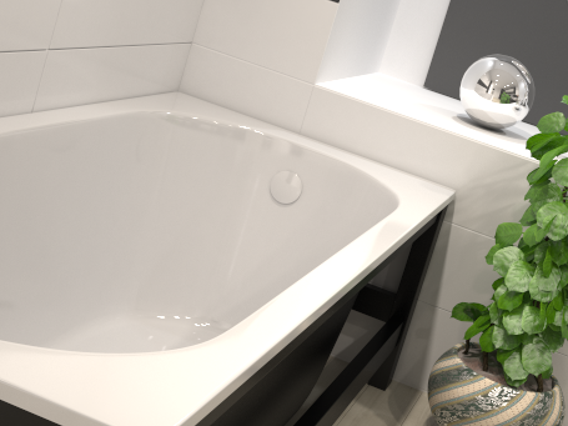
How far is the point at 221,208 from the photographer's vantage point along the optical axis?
3587mm

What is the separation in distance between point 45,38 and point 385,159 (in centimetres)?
121

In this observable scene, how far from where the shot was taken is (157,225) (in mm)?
3524

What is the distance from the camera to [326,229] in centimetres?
349

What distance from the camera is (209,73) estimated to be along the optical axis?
3753 mm

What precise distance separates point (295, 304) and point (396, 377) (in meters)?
1.66

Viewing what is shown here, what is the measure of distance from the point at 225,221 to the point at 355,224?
1.46 feet

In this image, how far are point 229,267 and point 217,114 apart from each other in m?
0.49

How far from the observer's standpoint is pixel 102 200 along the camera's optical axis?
129 inches

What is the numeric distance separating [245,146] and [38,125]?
855 mm

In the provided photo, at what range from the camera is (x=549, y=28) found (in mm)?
4146

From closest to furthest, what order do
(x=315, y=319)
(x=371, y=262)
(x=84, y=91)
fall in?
(x=315, y=319)
(x=371, y=262)
(x=84, y=91)

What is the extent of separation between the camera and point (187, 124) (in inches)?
137

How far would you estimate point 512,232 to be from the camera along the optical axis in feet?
10.8

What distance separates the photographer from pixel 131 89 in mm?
3464

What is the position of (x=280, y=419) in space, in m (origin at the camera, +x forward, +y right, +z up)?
(2.88, 0.00, -0.51)

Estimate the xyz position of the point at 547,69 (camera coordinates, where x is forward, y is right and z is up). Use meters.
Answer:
(4.18, 1.02, 0.55)

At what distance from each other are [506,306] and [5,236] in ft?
4.47

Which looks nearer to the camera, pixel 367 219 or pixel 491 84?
pixel 367 219

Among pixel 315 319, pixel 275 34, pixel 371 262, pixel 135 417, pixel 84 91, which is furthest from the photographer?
pixel 275 34

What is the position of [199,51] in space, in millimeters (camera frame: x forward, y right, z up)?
(3753, -285, 542)

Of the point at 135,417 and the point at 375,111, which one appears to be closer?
the point at 135,417

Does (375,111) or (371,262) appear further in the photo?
(375,111)
